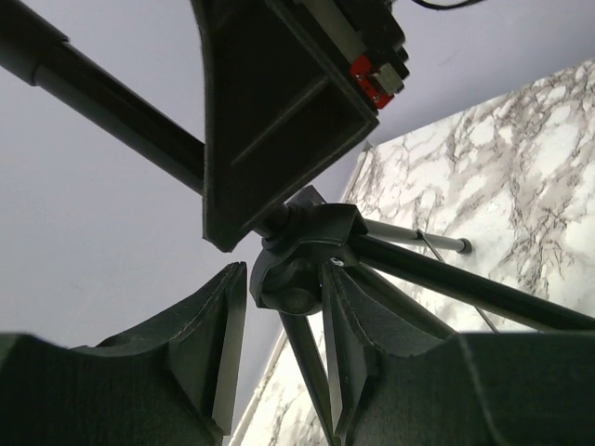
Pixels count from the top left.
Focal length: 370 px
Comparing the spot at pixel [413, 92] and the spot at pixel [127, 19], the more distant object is the spot at pixel [413, 92].
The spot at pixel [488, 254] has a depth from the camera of 411 mm.
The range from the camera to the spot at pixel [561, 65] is 495 mm.
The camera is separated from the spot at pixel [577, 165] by 386 mm.
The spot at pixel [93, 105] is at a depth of 133 mm.
